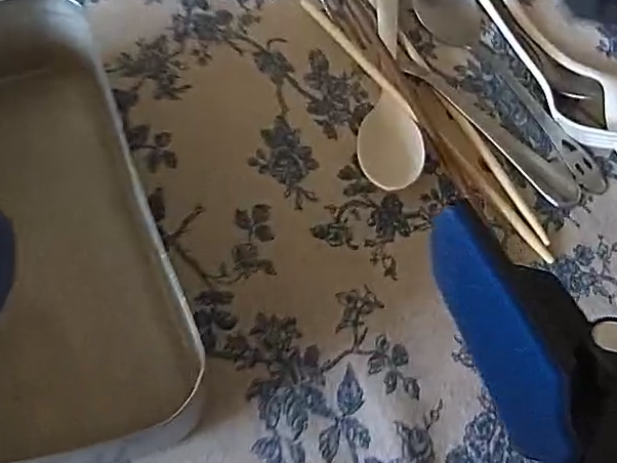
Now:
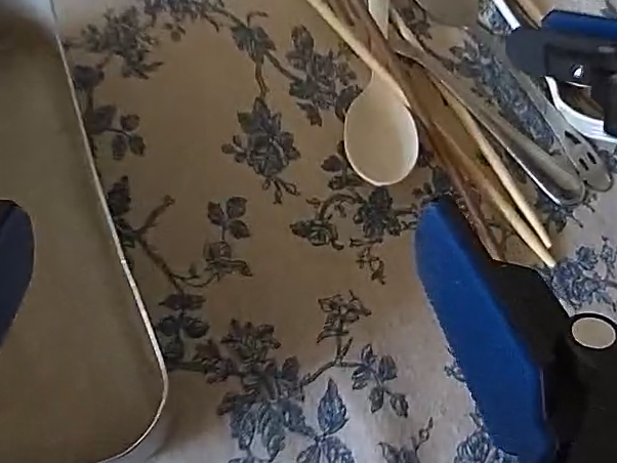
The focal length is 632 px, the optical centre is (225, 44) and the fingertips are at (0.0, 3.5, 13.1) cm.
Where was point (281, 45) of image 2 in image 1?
[299, 68]
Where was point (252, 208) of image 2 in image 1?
[275, 214]
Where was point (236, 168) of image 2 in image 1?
[260, 179]
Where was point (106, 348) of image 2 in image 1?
[144, 342]
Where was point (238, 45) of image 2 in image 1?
[259, 68]
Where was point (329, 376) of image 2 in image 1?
[347, 362]
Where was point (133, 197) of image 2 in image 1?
[167, 206]
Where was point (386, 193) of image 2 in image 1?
[396, 198]
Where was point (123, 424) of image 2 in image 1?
[159, 409]
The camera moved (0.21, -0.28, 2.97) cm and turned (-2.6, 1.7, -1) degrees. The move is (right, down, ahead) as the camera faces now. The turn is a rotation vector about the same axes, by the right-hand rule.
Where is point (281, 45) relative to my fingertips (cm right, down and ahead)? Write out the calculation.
In image 1: (299, 68)
Lens distortion: small
Without the rotation = (299, 68) rotated by (2.6, -1.7, 1) degrees = (280, 40)
Shift in y = 40 − 45 = -5 px, too small to triangulate
Depth by eye ≈ 30.9 cm
Right of the camera = (x − centre x) × depth ÷ focal length = (281 − 225) × 30.9 ÷ 632 = 2.7 cm
Down from the camera = (y − centre y) × depth ÷ focal length = (45 − 44) × 30.9 ÷ 632 = 0.0 cm
Offset = (right, down, depth) − fingertips = (2.7, 0.0, 30.9) − (0.0, 3.5, 13.1) = (2.7, -3.5, 17.8) cm
Would closing now pinch that exact spot? no
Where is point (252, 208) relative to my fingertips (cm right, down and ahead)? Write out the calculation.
In image 1: (275, 214)
Lens distortion: small
Without the rotation = (275, 214) rotated by (2.6, -1.7, 1) degrees = (253, 184)
Shift in y = 184 − 208 = -24 px
Pixels from centre = 184 − 44 = 140 px
Depth = (focal length × move down − pixels from centre × move ahead) ÷ shift = (632 × (-0.28) − 140 × 2.97) ÷ (-24) = (-176.96 − 415.8) ÷ (-24) = -592.76 ÷ (-24) = 24.7 cm
Right of the camera ≈ 1.1 cm
Down from the camera ≈ 6.6 cm
Offset = (right, down, depth) − fingertips = (1.1, 6.6, 24.7) − (0.0, 3.5, 13.1) = (1.1, 3.1, 11.6) cm
Would closing now pinch that exact spot? no
